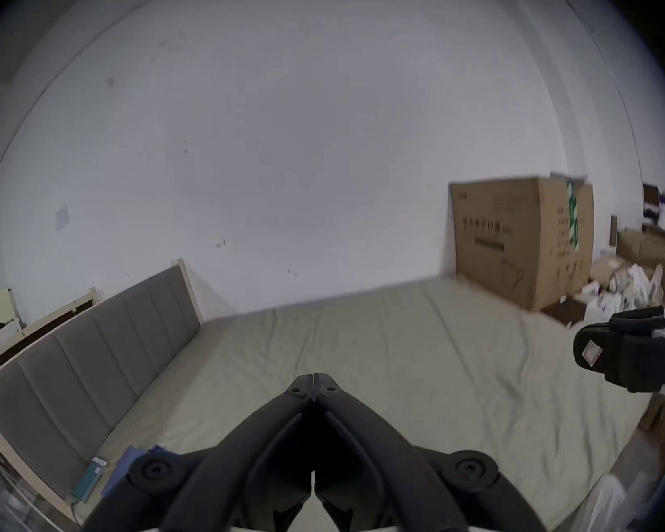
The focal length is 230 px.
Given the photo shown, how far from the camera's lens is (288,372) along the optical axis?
2.080ft

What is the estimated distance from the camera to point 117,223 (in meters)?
0.966

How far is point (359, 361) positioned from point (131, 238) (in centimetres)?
139.2

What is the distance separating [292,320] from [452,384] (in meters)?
0.707

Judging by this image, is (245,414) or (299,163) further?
(299,163)

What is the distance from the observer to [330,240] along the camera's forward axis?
1.145 metres

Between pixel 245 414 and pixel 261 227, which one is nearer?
pixel 245 414

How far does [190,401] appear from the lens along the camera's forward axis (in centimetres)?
51.9

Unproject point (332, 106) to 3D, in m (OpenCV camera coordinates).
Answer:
(0.018, -0.809, 0.988)

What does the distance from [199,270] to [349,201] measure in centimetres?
86.8

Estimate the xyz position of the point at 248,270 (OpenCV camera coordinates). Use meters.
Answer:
(-0.434, 0.018, 1.132)

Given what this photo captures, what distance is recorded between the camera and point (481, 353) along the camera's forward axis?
0.547 metres

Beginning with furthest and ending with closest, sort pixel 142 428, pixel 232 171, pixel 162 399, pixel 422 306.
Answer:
1. pixel 232 171
2. pixel 422 306
3. pixel 162 399
4. pixel 142 428

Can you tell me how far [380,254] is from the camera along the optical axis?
118.6 centimetres

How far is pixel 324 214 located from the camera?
111.4cm

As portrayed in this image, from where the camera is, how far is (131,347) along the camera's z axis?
56.3 cm

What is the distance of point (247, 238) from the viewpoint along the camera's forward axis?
1.098 metres

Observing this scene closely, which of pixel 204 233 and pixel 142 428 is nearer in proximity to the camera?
pixel 142 428

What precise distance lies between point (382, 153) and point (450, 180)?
410 mm

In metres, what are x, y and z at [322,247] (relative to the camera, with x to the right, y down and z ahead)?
(-0.050, -0.091, 1.148)

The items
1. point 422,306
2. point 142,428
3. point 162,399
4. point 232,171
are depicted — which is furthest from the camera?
point 232,171

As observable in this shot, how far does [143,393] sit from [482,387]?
105.7 cm

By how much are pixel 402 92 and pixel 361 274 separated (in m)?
1.031
